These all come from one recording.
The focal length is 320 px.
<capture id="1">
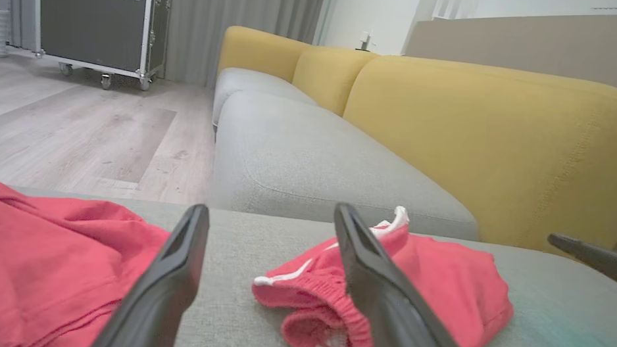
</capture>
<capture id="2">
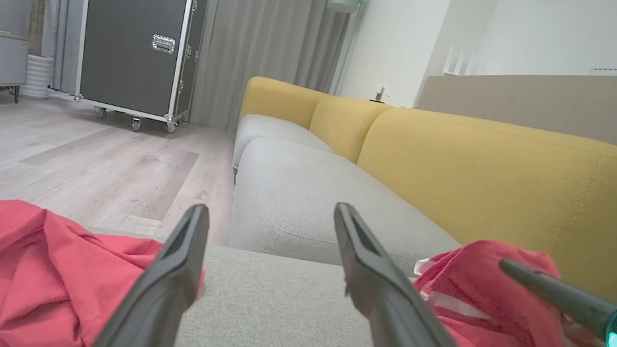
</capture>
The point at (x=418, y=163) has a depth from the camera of 124.5 centimetres.
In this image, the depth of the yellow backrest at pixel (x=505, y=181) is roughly 87.4 centimetres.
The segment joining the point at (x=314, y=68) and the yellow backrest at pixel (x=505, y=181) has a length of 299.5 centimetres.
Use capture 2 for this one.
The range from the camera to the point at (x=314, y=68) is 359.7 centimetres.
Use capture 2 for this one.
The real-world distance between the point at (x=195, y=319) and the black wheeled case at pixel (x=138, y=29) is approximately 247.8 centimetres.
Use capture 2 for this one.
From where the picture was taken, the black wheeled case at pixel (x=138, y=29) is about 217.4 centimetres away.
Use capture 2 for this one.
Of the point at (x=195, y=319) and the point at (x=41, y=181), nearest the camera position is the point at (x=195, y=319).
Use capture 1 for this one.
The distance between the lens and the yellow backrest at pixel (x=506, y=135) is 81.2 centimetres.
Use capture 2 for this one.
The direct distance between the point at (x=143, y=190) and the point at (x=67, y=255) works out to 132.7 centimetres.
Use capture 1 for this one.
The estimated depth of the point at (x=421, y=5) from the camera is 180.5 centimetres.
